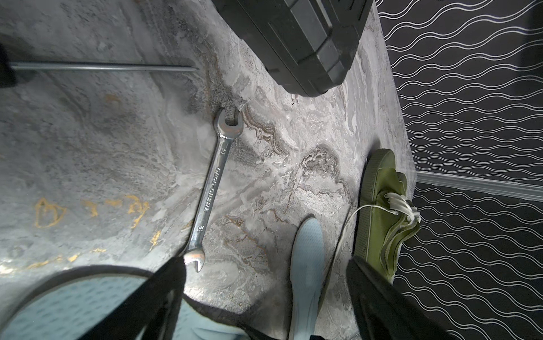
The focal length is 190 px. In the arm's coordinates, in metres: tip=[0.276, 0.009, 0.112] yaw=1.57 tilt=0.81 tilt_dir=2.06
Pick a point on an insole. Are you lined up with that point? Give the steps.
Insole: pixel (73, 306)
Spot straight below the gripper: (188, 211)
Gap right in the image: about -0.077 m
Gap up in the image: about -0.044 m
Image right, in the arm's axes = (cos(yaw), sin(yaw)) = (cos(1.57), sin(1.57)) = (0.001, 1.000)
Image up, in the arm's axes = (-sin(yaw), cos(yaw)) = (-1.000, 0.001)
Move = gap right * image right + gap up * image up = -0.077 * (0.001, 1.000) + (-0.044) * (-1.000, 0.001) = (0.044, -0.077) m
New position = tip + move = (0.276, 0.009) + (0.044, -0.077) = (0.320, -0.068) m
Distance to move = sqrt(0.044^2 + (-0.077)^2) = 0.089 m
Lined up (within 0.02 m)? 0.089 >= 0.02, so no
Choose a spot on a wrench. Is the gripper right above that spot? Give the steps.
Wrench: pixel (213, 182)
Spot straight below the gripper: (188, 211)
Gap right in the image: about 0.023 m
Gap up in the image: about 0.021 m
Image right, in the arm's axes = (cos(yaw), sin(yaw)) = (cos(1.57), sin(1.57)) = (0.001, 1.000)
Image up, in the arm's axes = (-sin(yaw), cos(yaw)) = (-1.000, 0.001)
Move = gap right * image right + gap up * image up = 0.023 * (0.001, 1.000) + 0.021 * (-1.000, 0.001) = (-0.021, 0.023) m
New position = tip + move = (0.276, 0.009) + (-0.021, 0.023) = (0.255, 0.032) m
Distance to move = sqrt((-0.021)^2 + 0.023^2) = 0.031 m
Lined up (within 0.02 m)? 0.031 >= 0.02, so no
